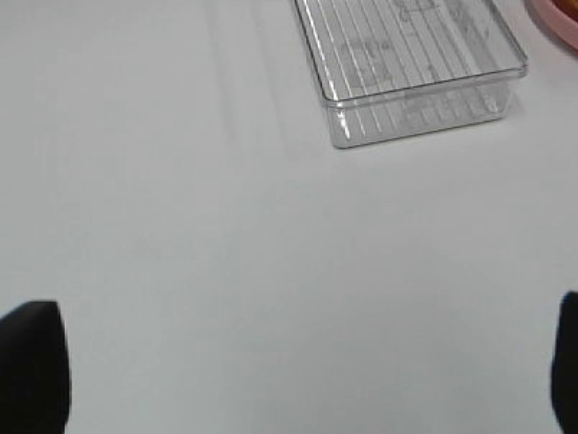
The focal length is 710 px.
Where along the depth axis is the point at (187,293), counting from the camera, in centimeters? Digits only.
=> 41.3
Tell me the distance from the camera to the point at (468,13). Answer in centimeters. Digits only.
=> 50.9
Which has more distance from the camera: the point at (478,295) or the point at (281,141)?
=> point at (281,141)
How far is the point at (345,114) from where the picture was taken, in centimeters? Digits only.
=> 45.0
